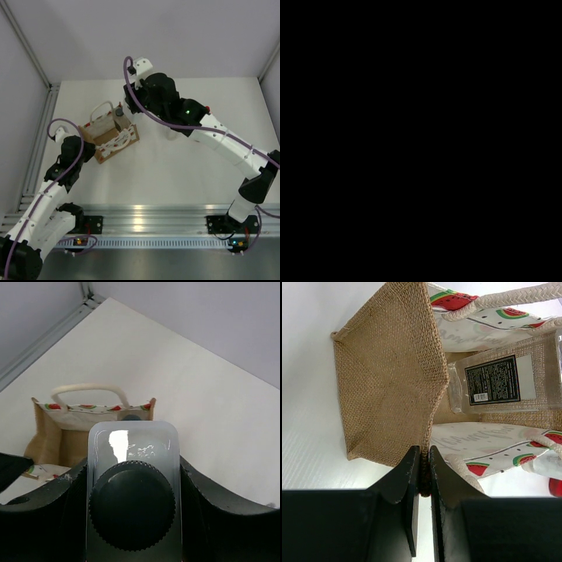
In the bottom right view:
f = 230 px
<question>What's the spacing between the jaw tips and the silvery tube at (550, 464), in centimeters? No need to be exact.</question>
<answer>34cm, roughly.</answer>
